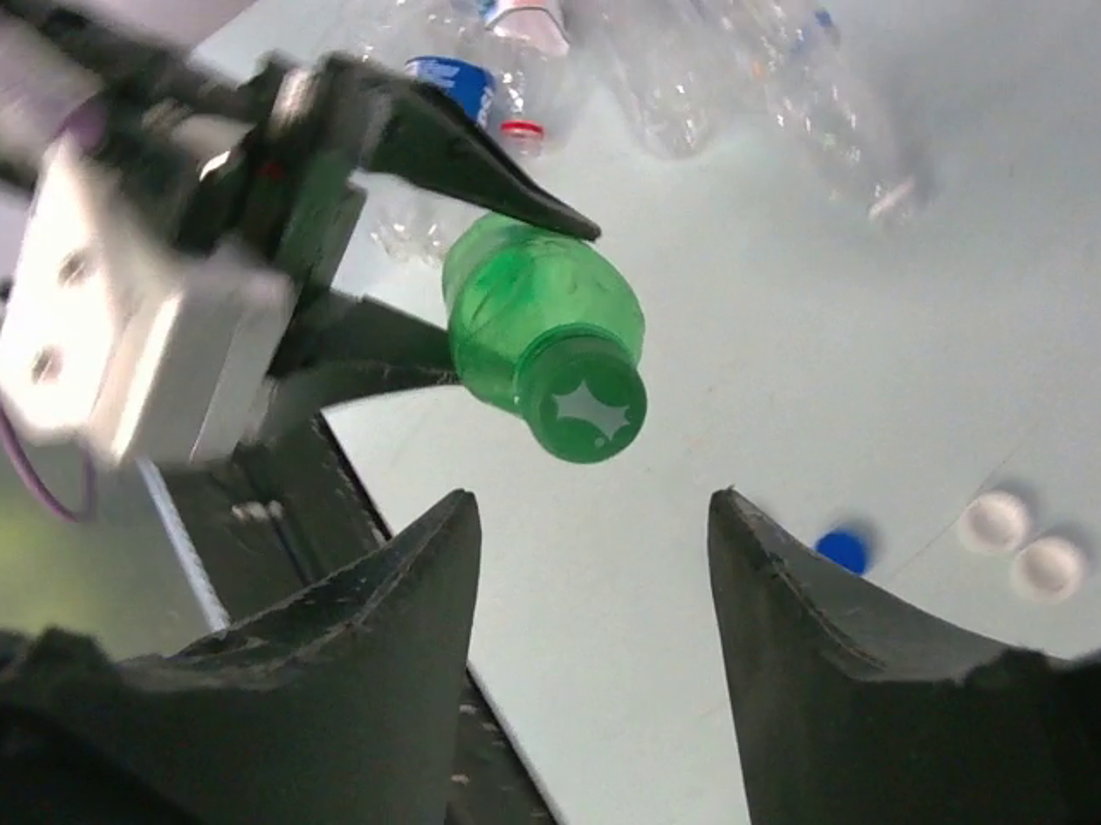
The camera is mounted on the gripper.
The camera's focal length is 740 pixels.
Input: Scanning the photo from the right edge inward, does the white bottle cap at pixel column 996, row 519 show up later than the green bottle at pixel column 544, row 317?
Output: no
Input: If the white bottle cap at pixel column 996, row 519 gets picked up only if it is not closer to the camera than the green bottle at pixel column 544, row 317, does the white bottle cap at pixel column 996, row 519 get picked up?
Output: yes
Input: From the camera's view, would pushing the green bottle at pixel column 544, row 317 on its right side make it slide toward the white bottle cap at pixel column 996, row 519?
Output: no
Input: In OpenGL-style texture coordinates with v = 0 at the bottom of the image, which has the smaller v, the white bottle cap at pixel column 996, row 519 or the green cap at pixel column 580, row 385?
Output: the white bottle cap
